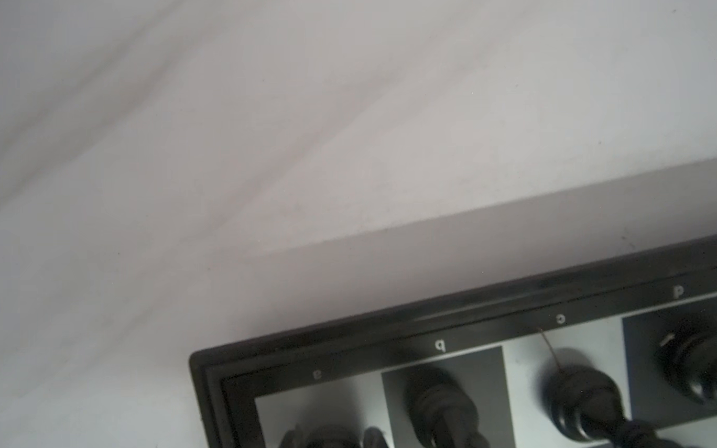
How far off is the spot at pixel (x=709, y=353) from whoever took this picture (mm)?
101
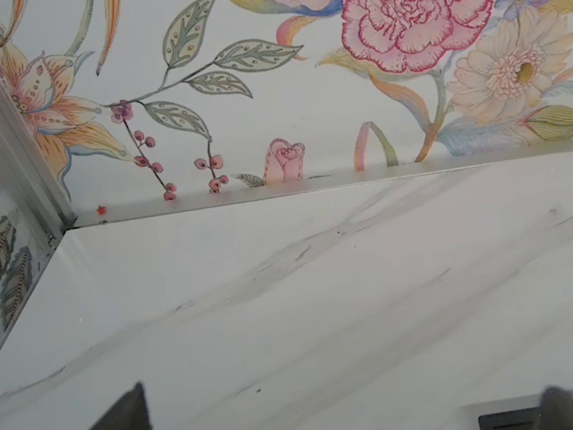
How far off is the spot at pixel (x=0, y=305) from whoever took this picture (mm)?
566
